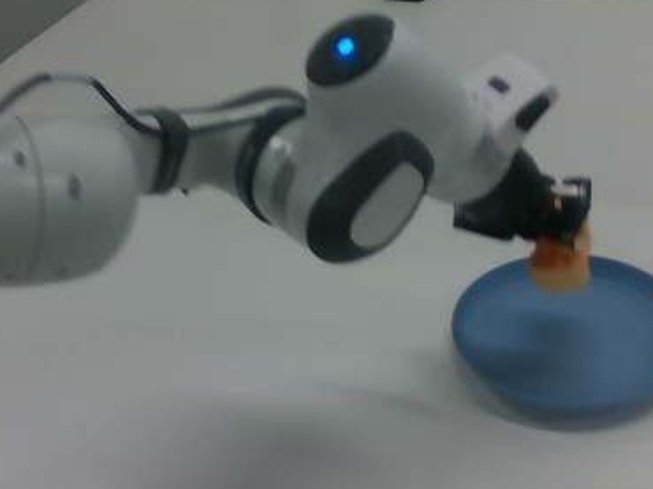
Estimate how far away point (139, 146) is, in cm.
76.3
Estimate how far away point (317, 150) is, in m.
0.757
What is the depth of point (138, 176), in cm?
67.9
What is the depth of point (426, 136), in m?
0.775
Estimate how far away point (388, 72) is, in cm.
73.4
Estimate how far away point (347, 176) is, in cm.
75.2
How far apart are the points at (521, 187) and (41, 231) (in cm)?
42.1
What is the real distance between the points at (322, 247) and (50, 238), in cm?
22.6
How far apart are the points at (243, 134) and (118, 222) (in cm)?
20.1
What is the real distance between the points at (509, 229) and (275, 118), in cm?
25.6
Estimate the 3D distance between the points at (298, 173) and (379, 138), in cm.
6.3
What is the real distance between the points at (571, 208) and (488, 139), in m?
0.138
